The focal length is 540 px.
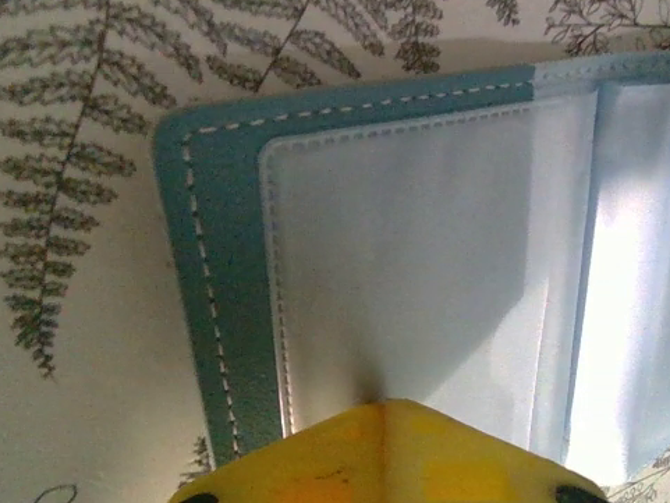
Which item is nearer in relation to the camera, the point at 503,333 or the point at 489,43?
the point at 489,43

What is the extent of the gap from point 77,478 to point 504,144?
0.275 feet

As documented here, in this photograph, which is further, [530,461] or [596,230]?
[596,230]

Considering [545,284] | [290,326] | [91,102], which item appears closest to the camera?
[91,102]

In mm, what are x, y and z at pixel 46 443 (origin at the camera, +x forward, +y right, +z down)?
(79, -40, 27)

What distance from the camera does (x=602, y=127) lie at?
9.7 cm

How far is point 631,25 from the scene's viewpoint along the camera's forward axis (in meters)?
0.096

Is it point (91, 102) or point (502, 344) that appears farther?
point (502, 344)

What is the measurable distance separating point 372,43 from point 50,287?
0.054 metres

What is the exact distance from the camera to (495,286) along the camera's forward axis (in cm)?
10.0

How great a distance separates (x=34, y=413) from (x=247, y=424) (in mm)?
30

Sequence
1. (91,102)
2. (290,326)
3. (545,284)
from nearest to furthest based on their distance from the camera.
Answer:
(91,102), (290,326), (545,284)

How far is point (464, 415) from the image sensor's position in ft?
0.358

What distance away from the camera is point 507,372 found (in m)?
0.110

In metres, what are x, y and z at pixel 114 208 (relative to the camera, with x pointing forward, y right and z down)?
(0.071, -0.028, -0.006)

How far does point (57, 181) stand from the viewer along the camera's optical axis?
2.65 inches

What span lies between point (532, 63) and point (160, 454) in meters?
0.088

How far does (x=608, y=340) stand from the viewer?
11.7 cm

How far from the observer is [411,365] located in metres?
0.098

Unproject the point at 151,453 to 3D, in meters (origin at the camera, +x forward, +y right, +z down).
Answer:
(0.086, -0.028, 0.031)

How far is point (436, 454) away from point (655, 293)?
0.239ft

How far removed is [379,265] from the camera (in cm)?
8.7
